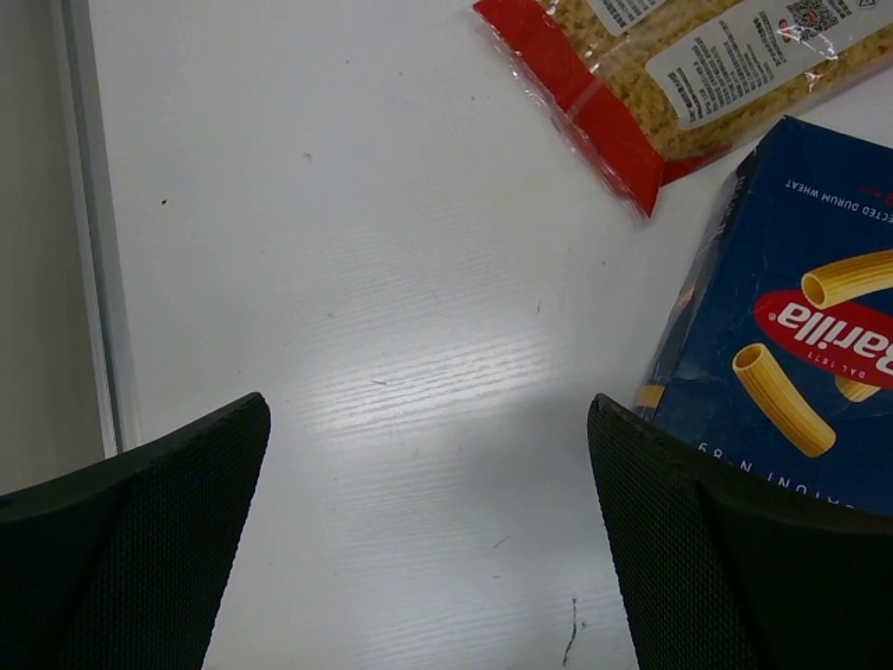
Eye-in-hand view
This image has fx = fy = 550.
- the dark blue box seen at (816, 351) left/right of gripper: Right.
- the dark blue box seen at (816, 351) approach depth from the gripper tips: 8 centimeters.
- forward fingertip travel left to the raised rail seen at (88, 237): 24 centimeters.
- the raised rail seen at (88, 237) left-right offset from the fingertips: Left 27 centimeters.
